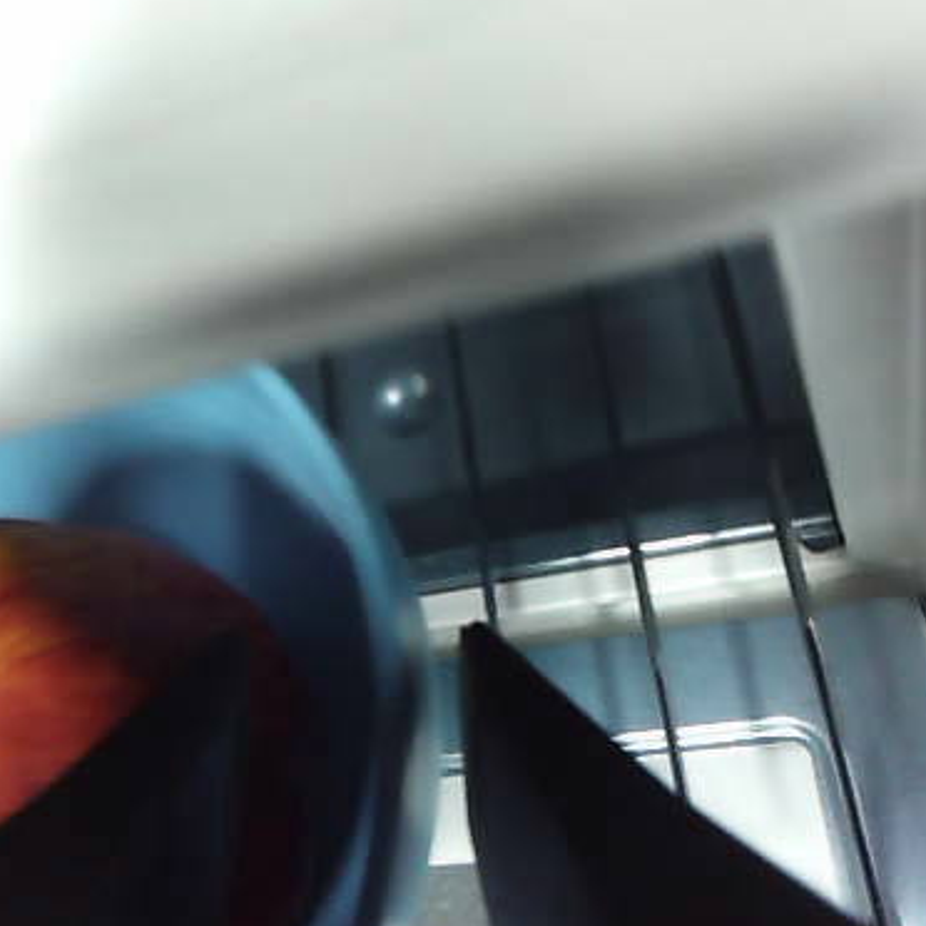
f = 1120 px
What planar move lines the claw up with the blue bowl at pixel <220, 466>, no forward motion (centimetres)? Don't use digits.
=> two centimetres to the left, then one centimetre up
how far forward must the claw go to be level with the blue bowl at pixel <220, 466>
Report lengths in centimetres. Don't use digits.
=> four centimetres
